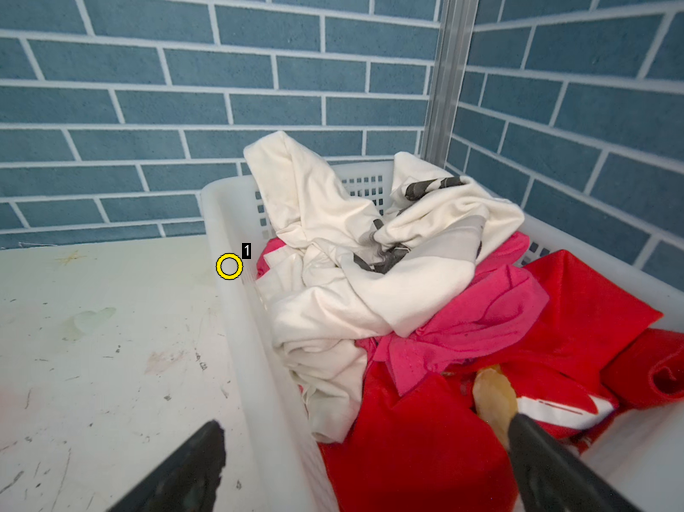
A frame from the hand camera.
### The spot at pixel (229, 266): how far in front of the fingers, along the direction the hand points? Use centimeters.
10.4 centimetres

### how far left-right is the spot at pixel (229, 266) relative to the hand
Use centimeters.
left by 8.2 centimetres

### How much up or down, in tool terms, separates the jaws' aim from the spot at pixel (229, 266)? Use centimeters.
up by 0.5 centimetres

